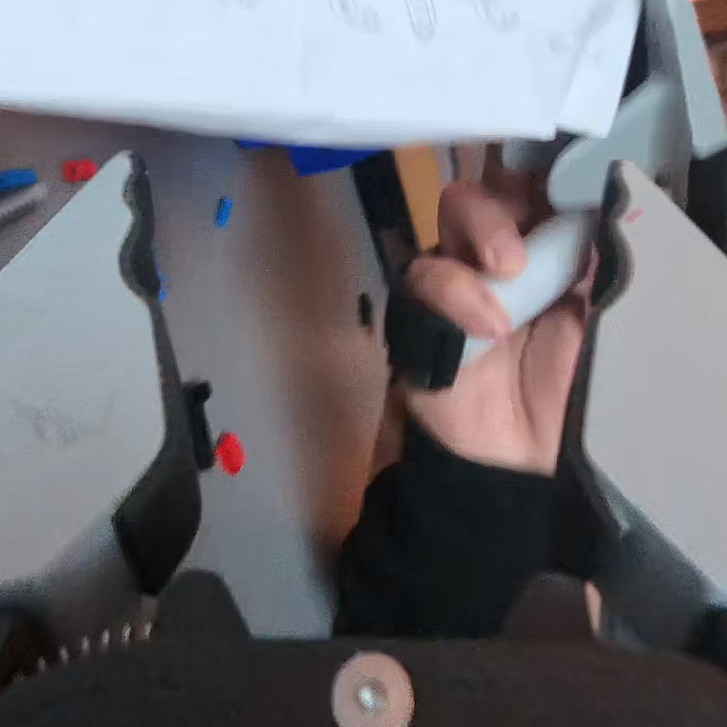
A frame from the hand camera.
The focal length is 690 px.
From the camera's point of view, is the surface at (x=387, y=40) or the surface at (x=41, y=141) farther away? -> surface at (x=41, y=141)
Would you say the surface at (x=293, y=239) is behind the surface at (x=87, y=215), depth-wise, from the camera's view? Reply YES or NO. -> YES
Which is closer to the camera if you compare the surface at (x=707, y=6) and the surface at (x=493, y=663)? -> surface at (x=493, y=663)
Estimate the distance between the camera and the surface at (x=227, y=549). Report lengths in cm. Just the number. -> 29.8
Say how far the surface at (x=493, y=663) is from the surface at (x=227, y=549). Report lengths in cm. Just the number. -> 25.3
